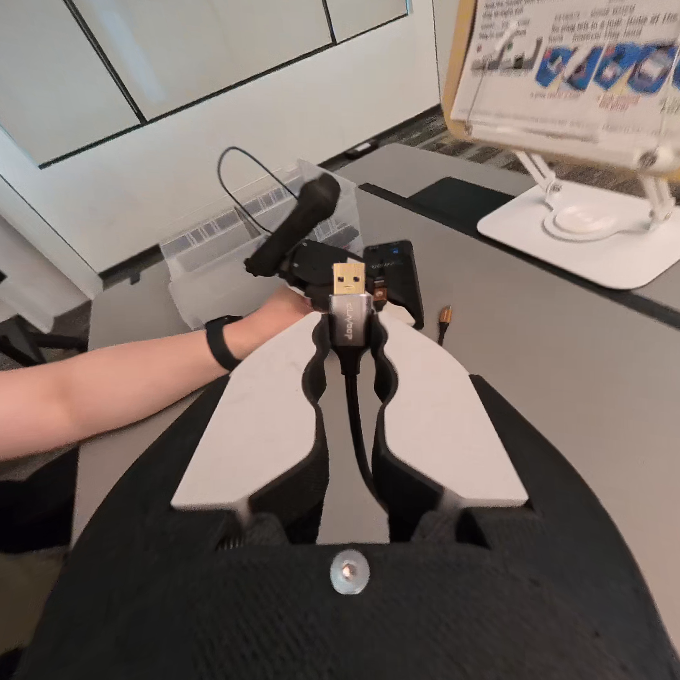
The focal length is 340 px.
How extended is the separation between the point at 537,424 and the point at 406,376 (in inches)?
9.70

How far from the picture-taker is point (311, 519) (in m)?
0.283

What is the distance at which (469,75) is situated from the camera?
37.5 cm

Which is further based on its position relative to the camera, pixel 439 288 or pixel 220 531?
pixel 439 288

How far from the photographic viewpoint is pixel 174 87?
91.11 inches

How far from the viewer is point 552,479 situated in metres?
0.065

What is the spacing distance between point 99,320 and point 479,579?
0.744 m

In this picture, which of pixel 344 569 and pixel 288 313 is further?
pixel 288 313

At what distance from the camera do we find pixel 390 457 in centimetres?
7.1

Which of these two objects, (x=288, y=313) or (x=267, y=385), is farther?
(x=288, y=313)

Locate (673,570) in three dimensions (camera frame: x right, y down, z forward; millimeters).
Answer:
(206, 142, 198)

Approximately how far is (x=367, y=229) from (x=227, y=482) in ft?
1.834

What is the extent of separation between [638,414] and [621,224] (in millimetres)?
263

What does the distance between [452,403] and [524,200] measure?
52.7cm

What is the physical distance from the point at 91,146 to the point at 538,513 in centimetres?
305.0

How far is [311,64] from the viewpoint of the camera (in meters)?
2.549

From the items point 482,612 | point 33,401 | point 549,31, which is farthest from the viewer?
point 33,401

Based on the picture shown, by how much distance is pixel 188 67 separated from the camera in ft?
7.518

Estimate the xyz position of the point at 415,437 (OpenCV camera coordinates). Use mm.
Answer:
(17, 22, 75)

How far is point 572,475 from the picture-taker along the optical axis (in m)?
0.066

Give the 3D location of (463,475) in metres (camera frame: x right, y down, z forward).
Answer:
(0.025, 0.028, 0.067)

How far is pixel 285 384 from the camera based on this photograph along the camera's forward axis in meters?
0.093

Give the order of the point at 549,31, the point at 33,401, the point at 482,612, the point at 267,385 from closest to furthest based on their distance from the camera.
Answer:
the point at 482,612, the point at 267,385, the point at 549,31, the point at 33,401
